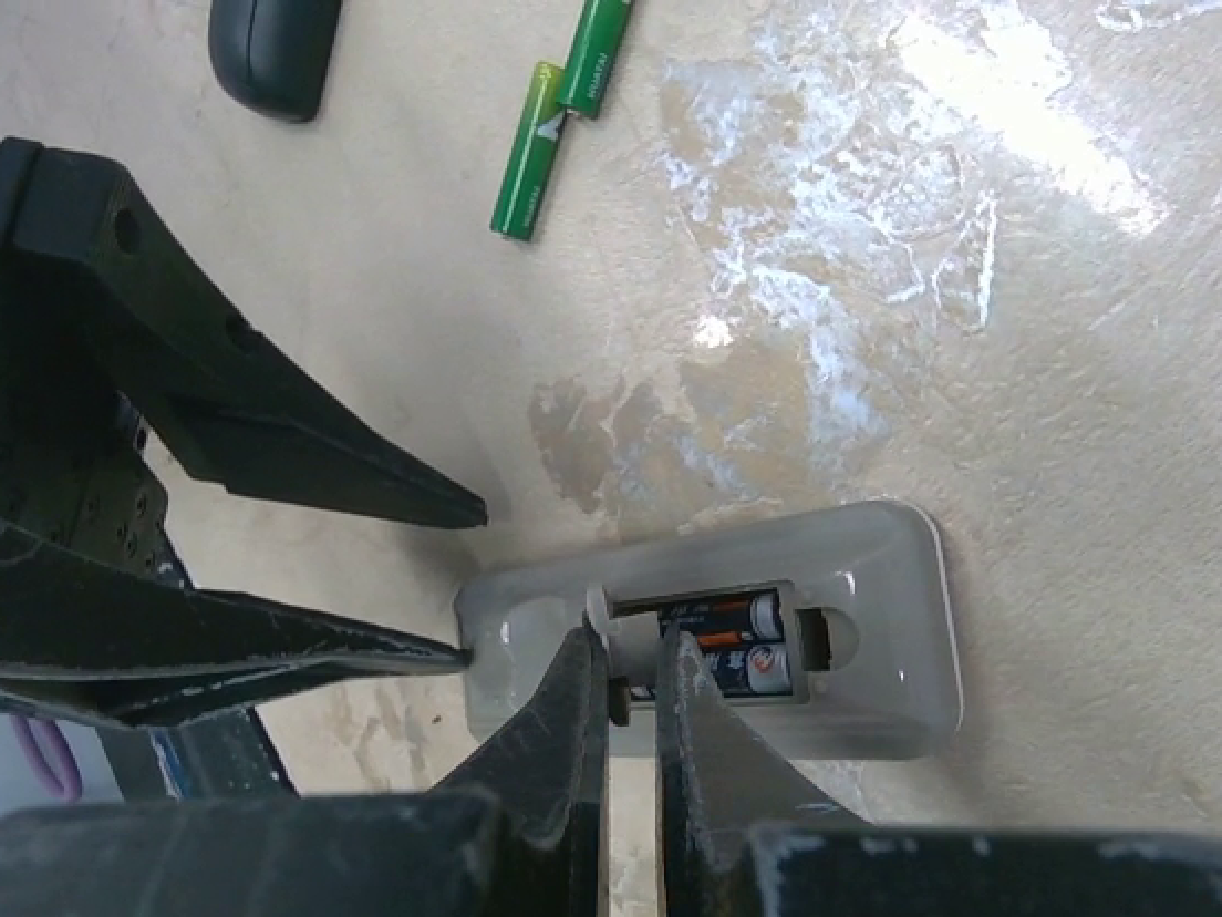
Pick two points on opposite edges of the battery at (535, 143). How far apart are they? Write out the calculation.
Physical size ≈ 4.3 cm
Edge pixels: (509, 237), (557, 67)
Apparent size = √((557 - 509)² + (237 - 67)²) = 177 px
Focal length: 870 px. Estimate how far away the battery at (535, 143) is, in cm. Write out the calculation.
Depth = focal length × physical size / apparent size = 870 × 4.3 / 177 = 21.1 cm
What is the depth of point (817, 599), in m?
0.165
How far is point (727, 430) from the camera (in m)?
0.200
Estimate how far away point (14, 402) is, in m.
0.146
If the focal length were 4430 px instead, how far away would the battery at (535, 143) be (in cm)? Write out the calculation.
Depth = focal length × physical size / apparent size = 4430 × 4.3 / 177 = 107.6 cm
